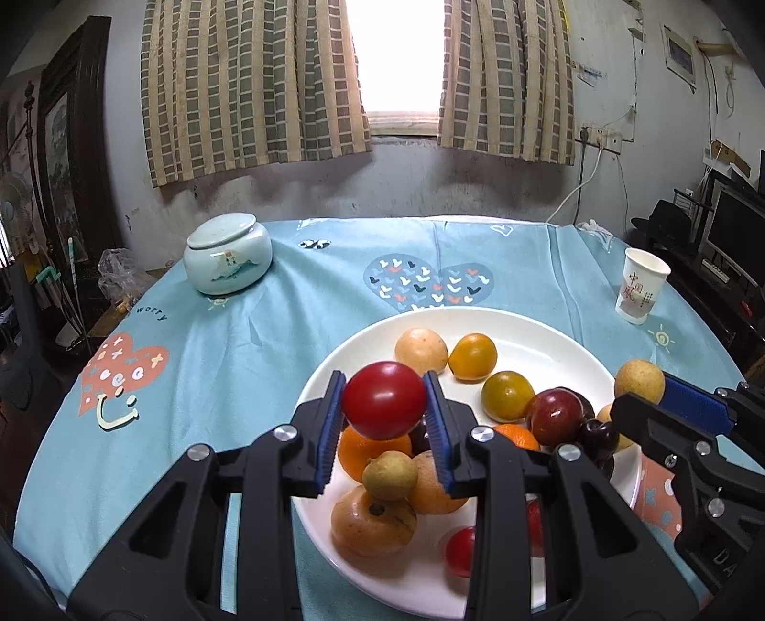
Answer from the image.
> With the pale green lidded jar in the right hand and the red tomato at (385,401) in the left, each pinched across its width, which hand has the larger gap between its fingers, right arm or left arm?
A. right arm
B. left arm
A
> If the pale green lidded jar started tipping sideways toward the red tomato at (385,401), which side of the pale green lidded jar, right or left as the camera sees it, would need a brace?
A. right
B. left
A
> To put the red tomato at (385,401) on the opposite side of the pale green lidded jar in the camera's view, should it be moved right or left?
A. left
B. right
A
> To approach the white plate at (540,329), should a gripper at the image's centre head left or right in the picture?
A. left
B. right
B
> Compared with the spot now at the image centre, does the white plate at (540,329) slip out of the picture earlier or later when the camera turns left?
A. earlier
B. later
A
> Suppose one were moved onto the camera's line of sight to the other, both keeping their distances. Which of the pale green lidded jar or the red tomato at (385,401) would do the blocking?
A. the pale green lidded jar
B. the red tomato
B
